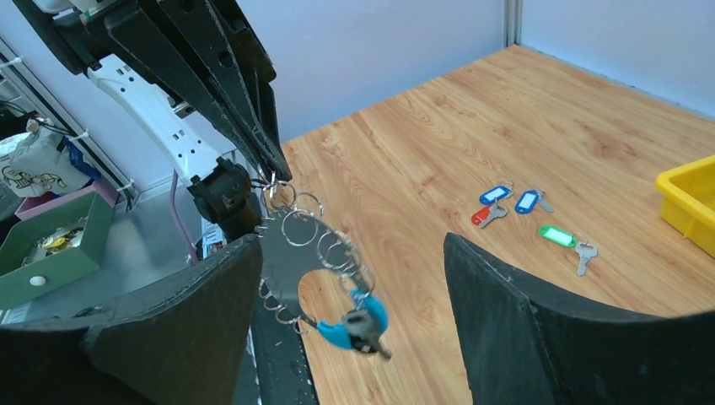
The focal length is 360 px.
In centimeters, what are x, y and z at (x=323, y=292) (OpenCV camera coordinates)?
(-4.4, 13.2, 52.0)

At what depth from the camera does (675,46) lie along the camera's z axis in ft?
1.938

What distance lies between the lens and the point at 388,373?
416mm

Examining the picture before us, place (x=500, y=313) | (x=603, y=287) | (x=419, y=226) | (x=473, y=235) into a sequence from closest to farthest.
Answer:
(x=500, y=313) → (x=603, y=287) → (x=473, y=235) → (x=419, y=226)

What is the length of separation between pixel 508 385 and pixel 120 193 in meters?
0.984

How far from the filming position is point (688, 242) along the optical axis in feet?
1.419

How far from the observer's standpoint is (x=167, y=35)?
0.191 meters

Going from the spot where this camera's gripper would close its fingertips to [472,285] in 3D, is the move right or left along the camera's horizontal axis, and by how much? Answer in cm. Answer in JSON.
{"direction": "right", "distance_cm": 4.3}

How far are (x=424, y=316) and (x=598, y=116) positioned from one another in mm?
485

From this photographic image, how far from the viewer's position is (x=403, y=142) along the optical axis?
728mm

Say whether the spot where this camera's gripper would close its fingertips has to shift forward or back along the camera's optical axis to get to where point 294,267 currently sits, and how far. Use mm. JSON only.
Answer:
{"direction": "forward", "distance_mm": 72}

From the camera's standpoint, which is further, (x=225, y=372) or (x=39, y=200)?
(x=39, y=200)

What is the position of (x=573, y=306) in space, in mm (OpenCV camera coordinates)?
(46, 22, 74)

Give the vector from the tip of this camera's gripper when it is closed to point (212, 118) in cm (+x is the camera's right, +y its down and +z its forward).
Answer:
(-7.8, -6.7, 6.5)

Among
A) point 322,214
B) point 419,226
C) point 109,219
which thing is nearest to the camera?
point 419,226

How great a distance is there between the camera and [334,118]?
35.72 inches

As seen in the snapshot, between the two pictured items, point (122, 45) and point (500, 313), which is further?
point (122, 45)

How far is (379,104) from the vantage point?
2.828 feet

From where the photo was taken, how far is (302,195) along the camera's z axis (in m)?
0.690

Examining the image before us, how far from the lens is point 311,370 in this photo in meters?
0.442

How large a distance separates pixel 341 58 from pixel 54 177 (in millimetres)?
676

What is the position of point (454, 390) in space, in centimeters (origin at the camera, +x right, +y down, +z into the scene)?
(10.8, 20.3, 38.6)

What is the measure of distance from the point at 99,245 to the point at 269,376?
1.639 feet

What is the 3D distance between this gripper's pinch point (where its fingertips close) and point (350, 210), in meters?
0.478

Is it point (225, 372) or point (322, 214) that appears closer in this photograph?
point (225, 372)

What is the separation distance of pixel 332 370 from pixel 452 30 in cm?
80.5

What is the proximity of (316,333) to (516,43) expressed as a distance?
87.8 centimetres
